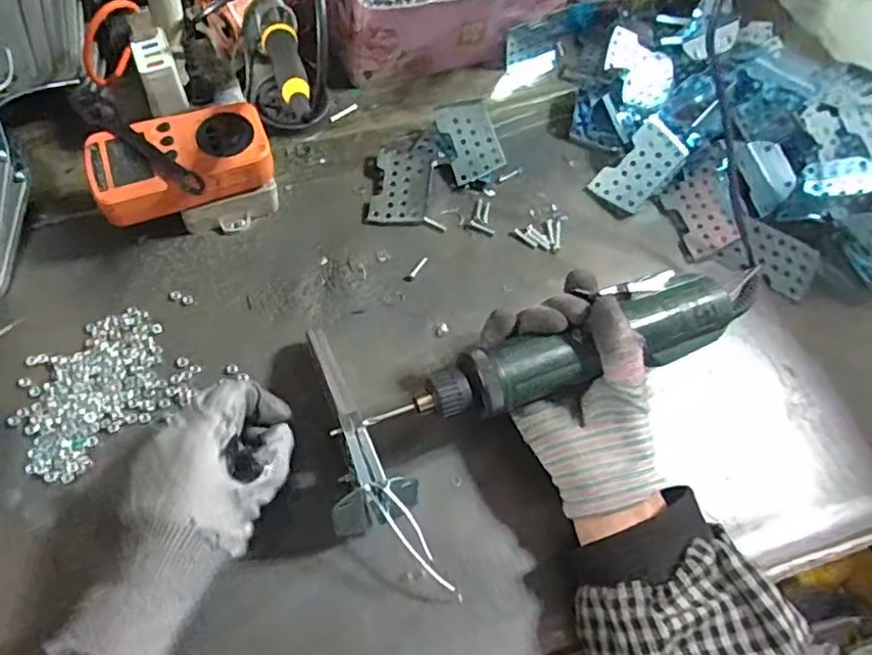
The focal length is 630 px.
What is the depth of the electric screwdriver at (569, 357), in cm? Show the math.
Opposite edges: (363, 422), (751, 301)
Actual span parallel to the image plane ~ 26.1 cm
Apparent span = sqrt((751 - 363)**2 + (422 - 301)**2) = 406 px
Distance from the camera = focal length * actual span / apparent span = 630 * 26.1 / 406 = 40.5 cm
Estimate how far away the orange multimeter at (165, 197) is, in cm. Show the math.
Opposite edges: (88, 189), (270, 140)
Actual span parallel to the image plane ~ 13.5 cm
Apparent span = sqrt((270 - 88)**2 + (189 - 140)**2) = 188 px
Distance from the camera = focal length * actual span / apparent span = 630 * 13.5 / 188 = 45.2 cm
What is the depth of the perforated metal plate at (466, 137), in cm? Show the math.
Opposite edges: (457, 103), (486, 181)
Actual span parallel to the image plane ~ 7.0 cm
Apparent span = sqrt((486 - 457)**2 + (181 - 103)**2) = 83 px
Distance from the camera = focal length * actual span / apparent span = 630 * 7.0 / 83 = 53.1 cm
